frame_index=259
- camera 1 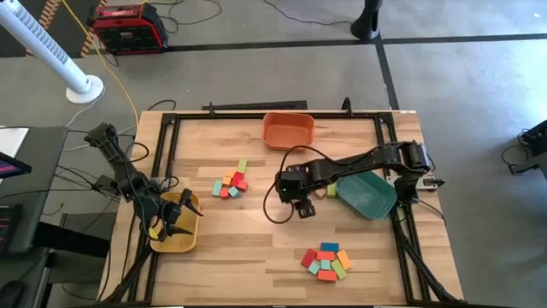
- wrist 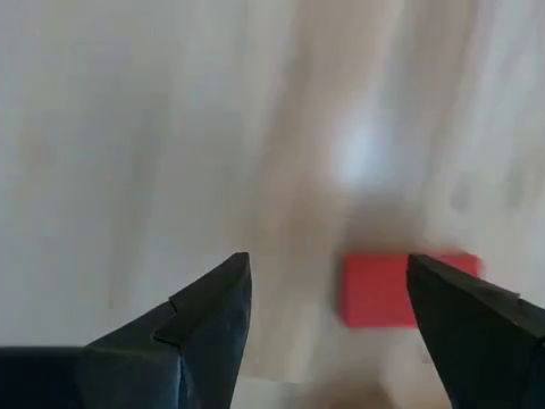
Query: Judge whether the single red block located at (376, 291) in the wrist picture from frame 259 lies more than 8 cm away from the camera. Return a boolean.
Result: true
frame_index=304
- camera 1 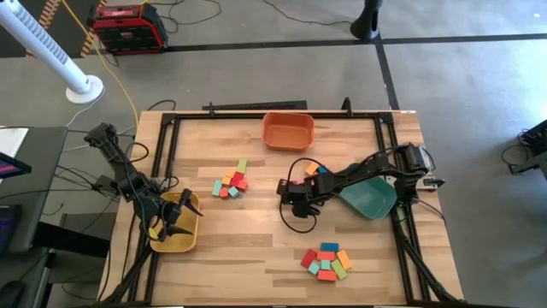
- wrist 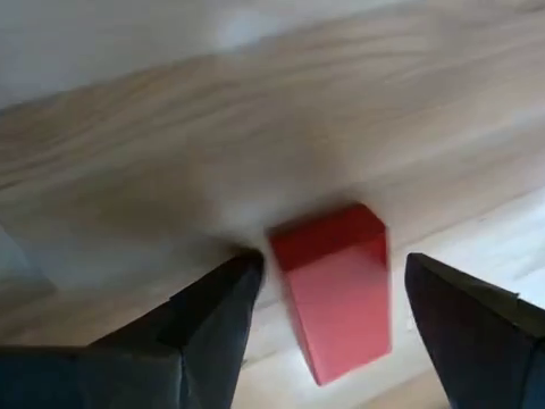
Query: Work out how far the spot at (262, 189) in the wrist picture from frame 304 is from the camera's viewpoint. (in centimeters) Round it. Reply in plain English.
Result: The camera is 10 cm from the spot at (262, 189) in the wrist picture from frame 304.
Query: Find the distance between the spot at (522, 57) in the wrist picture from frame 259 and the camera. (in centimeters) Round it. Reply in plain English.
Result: 16 cm.
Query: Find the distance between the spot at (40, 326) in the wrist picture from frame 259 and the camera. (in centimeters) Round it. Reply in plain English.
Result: 17 cm from the camera.
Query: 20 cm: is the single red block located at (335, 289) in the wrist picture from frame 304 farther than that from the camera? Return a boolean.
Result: false
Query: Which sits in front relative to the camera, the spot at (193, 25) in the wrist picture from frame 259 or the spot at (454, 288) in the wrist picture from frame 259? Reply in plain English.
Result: Going with the spot at (454, 288) in the wrist picture from frame 259.
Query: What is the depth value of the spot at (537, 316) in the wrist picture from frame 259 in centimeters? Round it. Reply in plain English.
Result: The camera is 6 cm from the spot at (537, 316) in the wrist picture from frame 259.
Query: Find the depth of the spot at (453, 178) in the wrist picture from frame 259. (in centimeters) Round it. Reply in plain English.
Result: It's 16 cm away.
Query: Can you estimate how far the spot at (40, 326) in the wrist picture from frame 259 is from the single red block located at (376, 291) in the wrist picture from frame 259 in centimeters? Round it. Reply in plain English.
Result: I'd say 15 cm.
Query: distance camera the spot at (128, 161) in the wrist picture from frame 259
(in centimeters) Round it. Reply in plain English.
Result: Looks like 16 cm.
